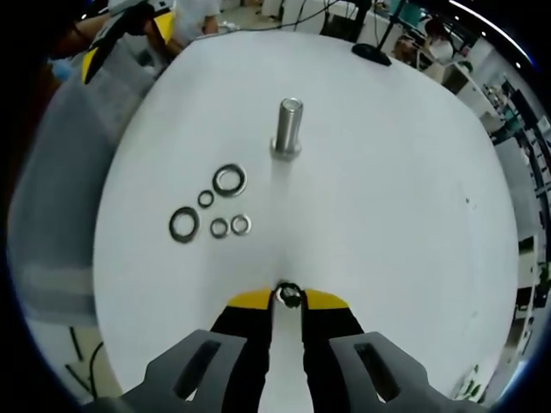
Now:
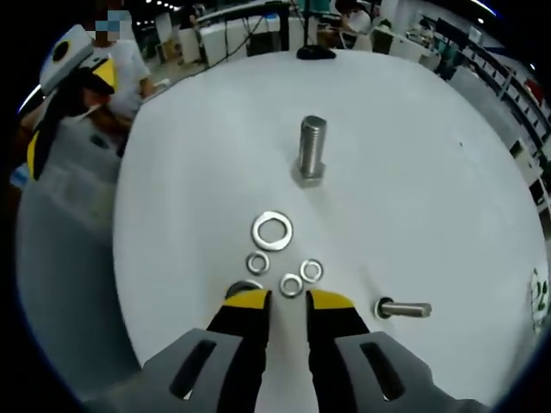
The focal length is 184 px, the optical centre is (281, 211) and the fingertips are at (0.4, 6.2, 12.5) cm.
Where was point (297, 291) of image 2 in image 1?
[223, 234]
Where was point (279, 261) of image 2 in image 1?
[223, 204]
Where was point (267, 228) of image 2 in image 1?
[228, 176]
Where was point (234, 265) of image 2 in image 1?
[191, 193]
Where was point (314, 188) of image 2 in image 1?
[283, 163]
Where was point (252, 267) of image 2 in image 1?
[202, 200]
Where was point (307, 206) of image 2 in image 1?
[269, 173]
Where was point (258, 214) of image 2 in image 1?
[227, 163]
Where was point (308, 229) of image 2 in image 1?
[259, 191]
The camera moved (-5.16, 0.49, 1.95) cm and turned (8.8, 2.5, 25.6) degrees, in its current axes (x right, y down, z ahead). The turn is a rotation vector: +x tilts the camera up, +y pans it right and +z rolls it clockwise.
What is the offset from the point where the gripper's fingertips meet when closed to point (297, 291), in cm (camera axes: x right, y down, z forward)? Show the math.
Match in image 1: (223, 234)
Lens distortion: small
With the camera's turn undone = (223, 234) rotated by (-8.8, -2.5, -25.6) degrees = (235, 289)
Disparity in x = 235 - 297 = -62 px
Pixels from centre = 235 - 281 = -46 px
Depth = (focal length * move right - pixels from centre * move ahead) / disparity = (184 * (-5.16) - (-46) * 1.95) / (-62) = (-949.44 - (-89.7)) / (-62) = -859.74 / (-62) = 13.9 cm
Right of the camera ≈ 1.3 cm
Down from the camera ≈ 6.6 cm
Offset = (right, down, depth) - fingertips = (1.3, 6.6, 13.9) - (0.4, 6.2, 12.5) = (0.9, 0.4, 1.4) cm
Between the fingers? maybe
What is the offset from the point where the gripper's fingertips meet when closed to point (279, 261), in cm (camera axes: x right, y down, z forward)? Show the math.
Match in image 1: (223, 204)
Lens distortion: small
With the camera's turn undone = (223, 204) rotated by (-8.8, -2.5, -25.6) degrees = (222, 260)
Disparity in x = 222 - 279 = -57 px
Pixels from centre = 222 - 281 = -59 px
Depth = (focal length * move right - pixels from centre * move ahead) / disparity = (184 * (-5.16) - (-59) * 1.95) / (-57) = (-949.44 - (-115.05)) / (-57) = -834.39 / (-57) = 14.6 cm
Right of the camera = (x - centre x) * depth / focal length = (279 - 281) * 14.6 / 184 = -0.2 cm
Down from the camera = (y - centre y) * depth / focal length = (261 - 211) * 14.6 / 184 = 4.0 cm
Offset = (right, down, depth) - fingertips = (-0.2, 4.0, 14.6) - (0.4, 6.2, 12.5) = (-0.6, -2.2, 2.1) cm
Between the fingers? no
